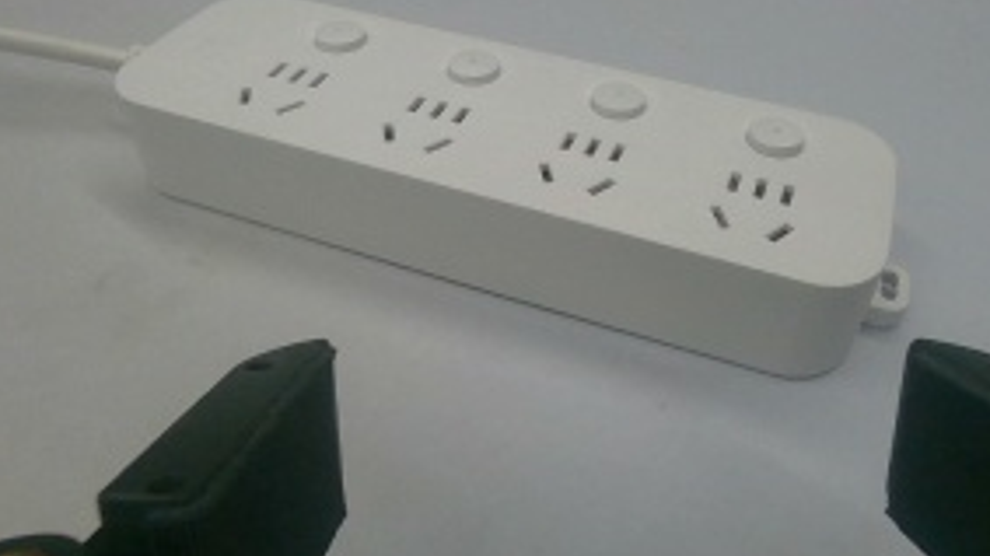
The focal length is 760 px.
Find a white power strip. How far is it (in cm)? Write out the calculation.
Position in the image: (669, 208)
Endpoints: (121, 93), (886, 264)
Size in pixels = √((886 - 121)² + (264 - 93)²) = 784 px
Real size ≈ 19.0 cm
Distance from the camera = focal length · real size / size in pixels = 760 · 19.0 / 784 = 18.4 cm
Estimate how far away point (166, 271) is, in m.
0.197
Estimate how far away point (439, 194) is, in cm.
17.7
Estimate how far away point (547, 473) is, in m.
0.162
